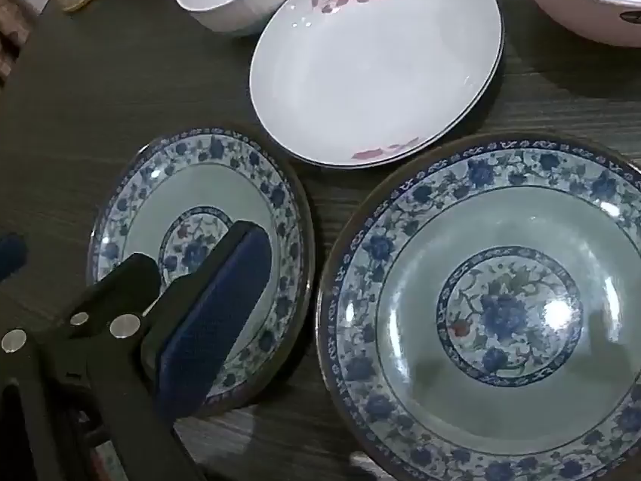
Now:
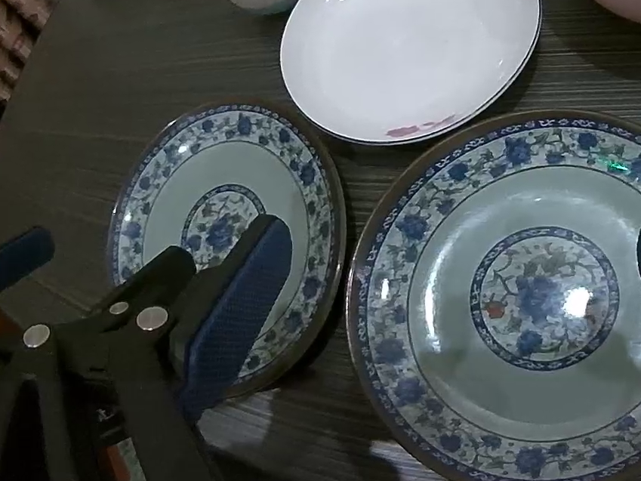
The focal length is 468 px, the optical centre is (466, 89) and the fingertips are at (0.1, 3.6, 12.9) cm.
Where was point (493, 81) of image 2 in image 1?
[456, 104]
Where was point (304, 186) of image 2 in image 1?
[275, 209]
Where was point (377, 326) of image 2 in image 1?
[346, 345]
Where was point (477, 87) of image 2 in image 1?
[441, 110]
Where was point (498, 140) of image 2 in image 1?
[461, 162]
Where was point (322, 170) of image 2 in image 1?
[291, 192]
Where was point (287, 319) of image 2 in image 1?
[260, 338]
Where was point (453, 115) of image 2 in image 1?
[417, 137]
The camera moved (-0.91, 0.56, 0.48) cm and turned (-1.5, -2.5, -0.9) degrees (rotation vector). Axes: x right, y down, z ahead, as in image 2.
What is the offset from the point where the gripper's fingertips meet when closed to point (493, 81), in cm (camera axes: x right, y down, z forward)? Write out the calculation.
Match in image 1: (456, 104)
Lens distortion: small
Corrected for the turn = (456, 104) rotated by (1.5, 2.5, 0.9) degrees = (476, 92)
Shift in x = 476 - 493 = -17 px
Pixels from centre = 476 - 466 = 10 px
Depth = (focal length * move right - pixels from centre * move ahead) / shift = (468 * (-0.91) - 10 * 0.48) / (-17) = (-425.88 - 4.8) / (-17) = -430.68 / (-17) = 25.3 cm
Right of the camera = (x - centre x) * depth / focal length = (493 - 466) * 25.3 / 468 = 1.5 cm
Down from the camera = (y - centre y) * depth / focal length = (81 - 89) * 25.3 / 468 = -0.4 cm
From the fingertips = (right, down, depth) - fingertips = (1.5, -0.4, 25.3) - (0.1, 3.6, 12.9) = (1.4, -4.0, 12.4) cm
Would closing now pinch that exact spot? no
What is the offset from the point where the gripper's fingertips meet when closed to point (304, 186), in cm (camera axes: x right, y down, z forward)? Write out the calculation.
Match in image 1: (275, 209)
Lens distortion: too large to triangulate
Depth ~ 25.4 cm
Right of the camera ~ -9.3 cm
Down from the camera ~ 5.6 cm
From the fingertips = (right, down, depth) - fingertips = (-9.3, 5.6, 25.4) - (0.1, 3.6, 12.9) = (-9.4, 2.0, 12.5) cm
Would closing now pinch that exact spot? no
